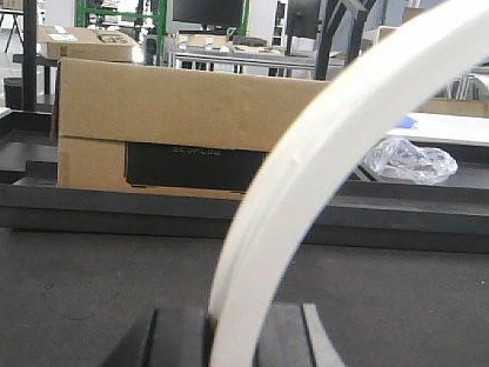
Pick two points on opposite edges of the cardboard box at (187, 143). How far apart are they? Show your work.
Actual span ≈ 20.9 cm
Edges: (183, 194), (194, 71)
Apparent span = √((194 − 183)² + (194 − 71)²) = 123 px
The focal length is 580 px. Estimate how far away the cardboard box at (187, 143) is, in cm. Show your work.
Depth = focal length × actual span ÷ apparent span = 580 × 20.9 ÷ 123 = 98.6 cm
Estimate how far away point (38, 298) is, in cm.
78.2
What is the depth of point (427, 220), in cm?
102.6
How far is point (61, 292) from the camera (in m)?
0.800
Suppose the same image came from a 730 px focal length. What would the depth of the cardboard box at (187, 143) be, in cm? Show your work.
Depth = focal length × actual span ÷ apparent span = 730 × 20.9 ÷ 123 = 124.0 cm
